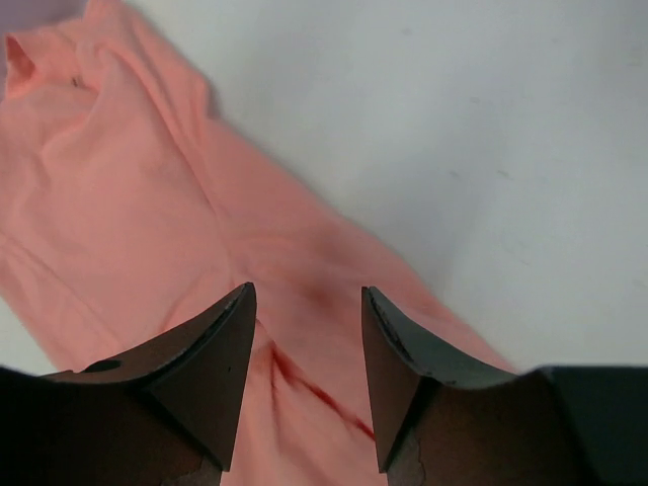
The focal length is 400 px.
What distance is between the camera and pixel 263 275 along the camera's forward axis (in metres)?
0.26

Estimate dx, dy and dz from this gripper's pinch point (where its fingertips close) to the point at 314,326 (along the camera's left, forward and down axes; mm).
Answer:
(-1, 104, 34)

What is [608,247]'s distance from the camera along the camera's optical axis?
0.912 ft

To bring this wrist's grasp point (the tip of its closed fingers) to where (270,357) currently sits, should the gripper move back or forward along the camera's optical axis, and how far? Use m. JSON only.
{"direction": "forward", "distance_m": 0.097}

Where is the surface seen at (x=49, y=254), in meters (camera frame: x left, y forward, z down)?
(0.182, 0.262, 0.006)

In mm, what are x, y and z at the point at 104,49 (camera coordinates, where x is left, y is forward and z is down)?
(155, 279, -140)

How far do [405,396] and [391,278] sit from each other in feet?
0.64

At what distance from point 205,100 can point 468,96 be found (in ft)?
0.63

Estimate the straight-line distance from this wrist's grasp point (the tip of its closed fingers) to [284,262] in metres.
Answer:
0.12

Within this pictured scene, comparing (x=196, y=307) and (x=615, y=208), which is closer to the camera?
(x=196, y=307)

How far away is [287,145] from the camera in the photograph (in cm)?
28.2

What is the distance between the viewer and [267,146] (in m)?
0.28

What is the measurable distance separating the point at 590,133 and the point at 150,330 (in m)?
0.34

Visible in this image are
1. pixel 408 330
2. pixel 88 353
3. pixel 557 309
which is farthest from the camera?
pixel 557 309

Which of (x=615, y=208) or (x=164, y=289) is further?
(x=615, y=208)

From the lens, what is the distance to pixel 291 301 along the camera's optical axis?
0.26m

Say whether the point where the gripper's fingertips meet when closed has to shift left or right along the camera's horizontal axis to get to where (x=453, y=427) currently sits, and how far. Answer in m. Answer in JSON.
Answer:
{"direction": "right", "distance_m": 0.023}

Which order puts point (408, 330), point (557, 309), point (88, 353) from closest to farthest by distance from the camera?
point (408, 330), point (88, 353), point (557, 309)

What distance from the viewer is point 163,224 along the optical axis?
269 mm

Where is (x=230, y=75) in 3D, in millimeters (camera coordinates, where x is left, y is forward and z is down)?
(67, 289, -125)

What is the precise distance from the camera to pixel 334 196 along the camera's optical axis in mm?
277

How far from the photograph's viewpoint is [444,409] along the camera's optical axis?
0.05 meters

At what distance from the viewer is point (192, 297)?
260mm

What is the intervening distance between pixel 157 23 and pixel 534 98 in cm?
28.8

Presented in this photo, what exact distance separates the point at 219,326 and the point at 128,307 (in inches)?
7.25

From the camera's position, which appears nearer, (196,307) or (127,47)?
(196,307)

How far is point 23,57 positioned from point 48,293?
16.4 centimetres
